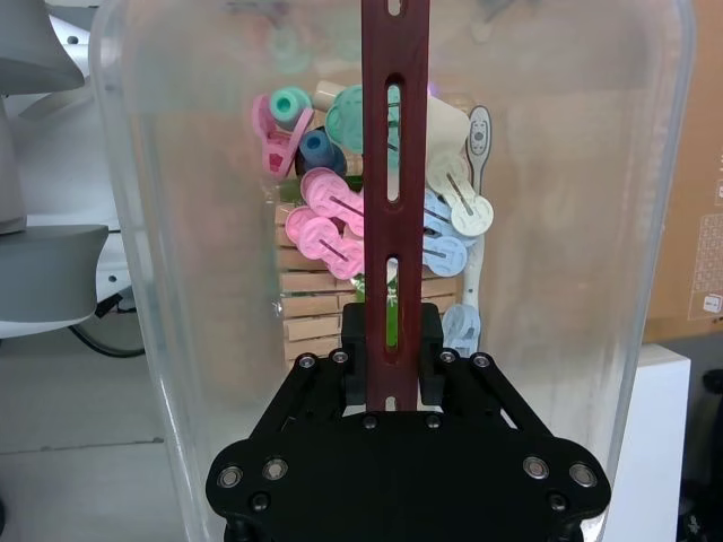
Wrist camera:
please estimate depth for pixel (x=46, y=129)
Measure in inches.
It's about 18.8 in away.
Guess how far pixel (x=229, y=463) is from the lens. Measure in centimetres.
It's about 11.2 cm away.
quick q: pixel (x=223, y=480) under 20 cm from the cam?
Yes.
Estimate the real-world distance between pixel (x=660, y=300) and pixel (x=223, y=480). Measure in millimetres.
Somewhere around 552 mm.
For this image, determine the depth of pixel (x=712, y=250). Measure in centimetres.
Around 50.3 cm.
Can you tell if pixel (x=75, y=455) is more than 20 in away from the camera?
Yes.
